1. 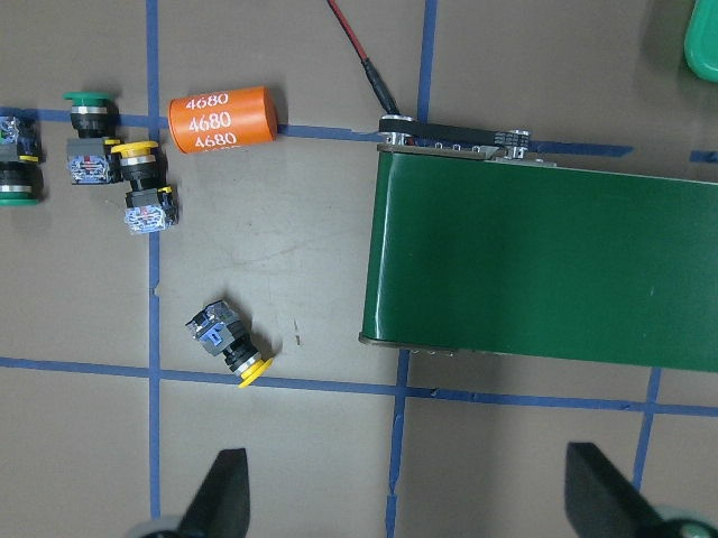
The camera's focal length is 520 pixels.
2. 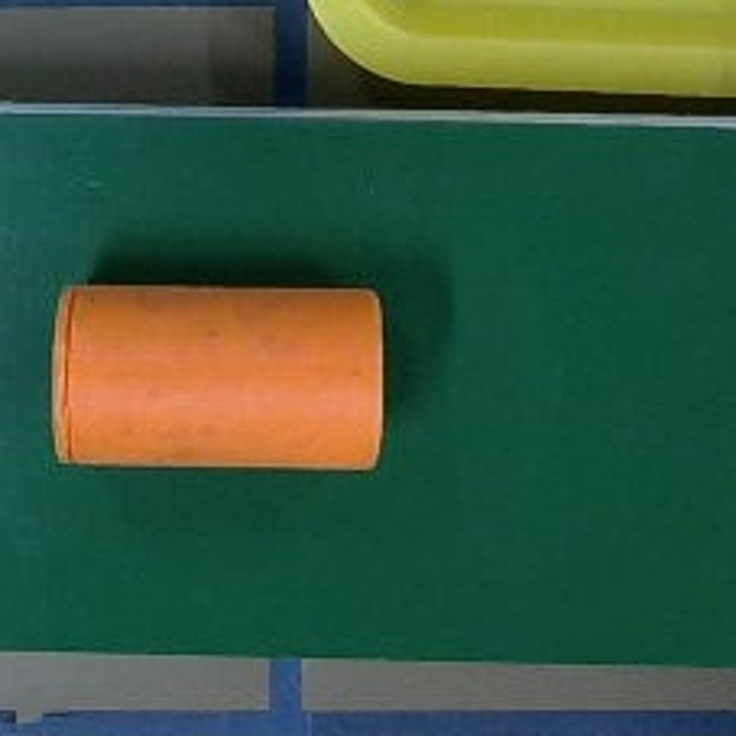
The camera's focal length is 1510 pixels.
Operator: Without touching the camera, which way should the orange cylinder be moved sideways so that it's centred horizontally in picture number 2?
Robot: right
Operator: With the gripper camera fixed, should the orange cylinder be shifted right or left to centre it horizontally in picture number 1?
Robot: right
